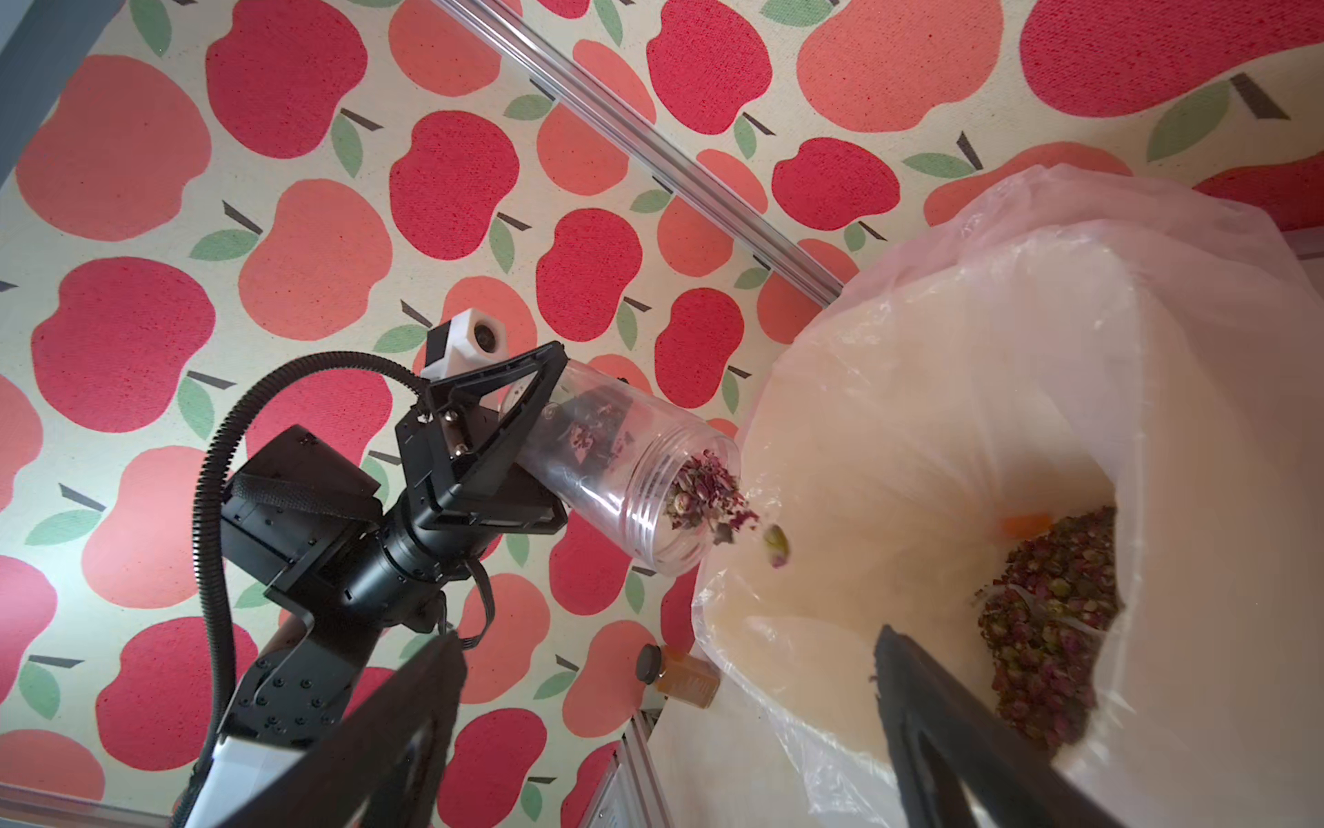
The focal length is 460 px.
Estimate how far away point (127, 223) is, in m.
0.51
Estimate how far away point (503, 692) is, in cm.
69.2
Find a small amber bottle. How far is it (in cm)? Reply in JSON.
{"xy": [683, 674], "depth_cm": 60.8}
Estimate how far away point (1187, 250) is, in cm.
15.4
